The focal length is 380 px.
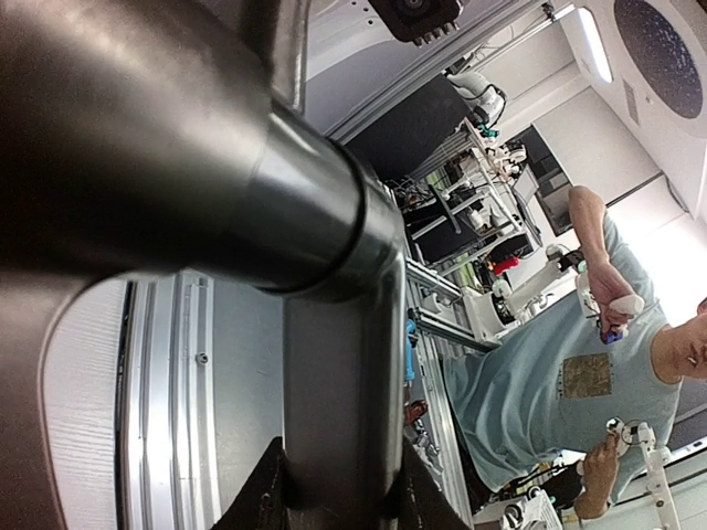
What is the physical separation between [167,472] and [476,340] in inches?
30.34

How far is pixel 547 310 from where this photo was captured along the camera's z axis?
0.874 m

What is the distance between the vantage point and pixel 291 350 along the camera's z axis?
74 millimetres

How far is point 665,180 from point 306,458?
4871mm

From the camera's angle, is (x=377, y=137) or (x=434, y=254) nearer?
(x=377, y=137)

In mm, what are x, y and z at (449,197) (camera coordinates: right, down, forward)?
(622, -363, 2146)

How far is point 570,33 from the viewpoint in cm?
346.4

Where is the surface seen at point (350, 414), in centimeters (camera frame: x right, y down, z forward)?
(0.1, 3.0, 6.8)

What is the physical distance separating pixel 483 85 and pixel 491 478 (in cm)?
174.4

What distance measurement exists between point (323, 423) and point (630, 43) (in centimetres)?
401.6

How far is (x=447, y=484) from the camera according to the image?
0.548 m

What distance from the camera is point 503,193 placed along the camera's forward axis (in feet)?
7.130

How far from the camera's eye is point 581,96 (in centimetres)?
411.6

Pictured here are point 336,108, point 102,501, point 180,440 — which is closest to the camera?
point 102,501

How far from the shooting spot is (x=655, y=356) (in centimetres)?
61.4

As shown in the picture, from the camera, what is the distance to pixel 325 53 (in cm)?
39.1

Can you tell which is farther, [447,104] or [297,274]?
[447,104]

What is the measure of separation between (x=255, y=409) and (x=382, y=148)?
1.320m

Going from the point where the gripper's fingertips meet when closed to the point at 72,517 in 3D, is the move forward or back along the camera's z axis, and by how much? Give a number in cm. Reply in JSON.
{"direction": "forward", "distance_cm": 10.0}

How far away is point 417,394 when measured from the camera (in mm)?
613

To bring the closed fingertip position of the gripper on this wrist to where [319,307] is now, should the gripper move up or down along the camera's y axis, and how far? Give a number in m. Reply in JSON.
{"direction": "up", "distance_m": 0.042}

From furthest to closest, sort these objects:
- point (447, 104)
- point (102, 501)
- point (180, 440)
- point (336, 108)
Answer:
1. point (447, 104)
2. point (336, 108)
3. point (180, 440)
4. point (102, 501)

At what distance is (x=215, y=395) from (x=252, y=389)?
4.8 centimetres

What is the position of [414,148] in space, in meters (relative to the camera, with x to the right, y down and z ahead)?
(0.303, -0.469, 1.541)

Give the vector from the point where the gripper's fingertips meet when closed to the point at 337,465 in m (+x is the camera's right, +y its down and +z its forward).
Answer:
(-0.002, -0.010, -0.026)

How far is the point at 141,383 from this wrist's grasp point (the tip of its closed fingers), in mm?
285
